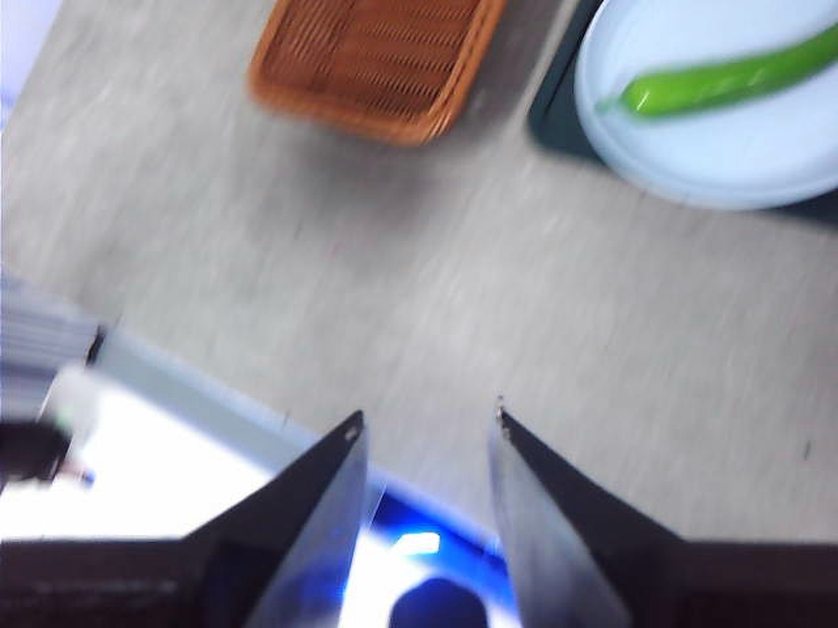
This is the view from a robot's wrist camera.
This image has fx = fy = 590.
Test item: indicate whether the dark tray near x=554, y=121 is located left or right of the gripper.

right

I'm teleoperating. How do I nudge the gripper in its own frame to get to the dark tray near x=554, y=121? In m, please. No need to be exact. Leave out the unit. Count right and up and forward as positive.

[0.09, 0.05, 0.33]

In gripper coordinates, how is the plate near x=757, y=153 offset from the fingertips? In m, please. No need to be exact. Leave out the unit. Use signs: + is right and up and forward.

[0.20, 0.03, 0.26]

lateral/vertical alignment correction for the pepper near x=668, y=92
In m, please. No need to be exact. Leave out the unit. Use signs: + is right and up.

[0.15, 0.07]

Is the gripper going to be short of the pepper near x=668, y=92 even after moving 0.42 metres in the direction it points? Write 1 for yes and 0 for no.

0

